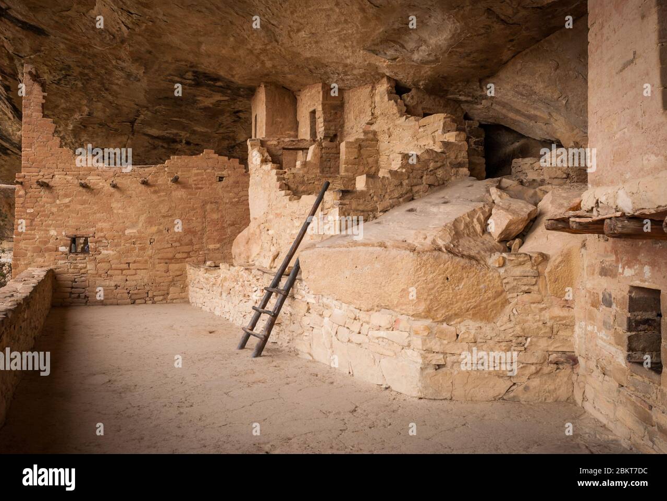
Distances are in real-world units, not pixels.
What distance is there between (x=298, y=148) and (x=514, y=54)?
14.6 feet

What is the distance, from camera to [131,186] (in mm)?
10953

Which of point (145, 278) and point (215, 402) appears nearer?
point (215, 402)

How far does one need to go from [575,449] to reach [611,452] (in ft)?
0.81

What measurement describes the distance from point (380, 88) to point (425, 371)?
730 cm

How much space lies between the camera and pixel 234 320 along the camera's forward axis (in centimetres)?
831

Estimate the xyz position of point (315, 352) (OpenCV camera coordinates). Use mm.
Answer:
(-231, 1271, 5911)

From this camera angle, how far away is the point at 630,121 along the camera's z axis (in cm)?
335

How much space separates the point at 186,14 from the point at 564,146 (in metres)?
7.51

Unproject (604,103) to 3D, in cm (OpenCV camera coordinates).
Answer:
(211, -115, 369)

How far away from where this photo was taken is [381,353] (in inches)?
191

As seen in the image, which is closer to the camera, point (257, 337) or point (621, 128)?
point (621, 128)

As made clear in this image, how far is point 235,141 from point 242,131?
0.71 meters

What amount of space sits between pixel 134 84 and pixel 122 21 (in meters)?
2.86

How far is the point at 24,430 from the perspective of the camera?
3.71m

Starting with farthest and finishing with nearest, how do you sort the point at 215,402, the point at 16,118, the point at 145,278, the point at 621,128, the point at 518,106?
the point at 16,118 > the point at 145,278 > the point at 518,106 > the point at 215,402 > the point at 621,128

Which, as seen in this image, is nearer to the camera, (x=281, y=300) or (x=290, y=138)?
(x=281, y=300)

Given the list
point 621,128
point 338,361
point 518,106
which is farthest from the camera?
point 518,106

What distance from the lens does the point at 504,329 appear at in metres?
4.37

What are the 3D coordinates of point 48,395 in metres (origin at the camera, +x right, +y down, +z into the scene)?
(-2.75, 1.40, 4.58)

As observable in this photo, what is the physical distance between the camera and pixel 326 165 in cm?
999

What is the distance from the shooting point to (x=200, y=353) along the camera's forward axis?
6291mm

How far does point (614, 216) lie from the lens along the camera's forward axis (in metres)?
3.01
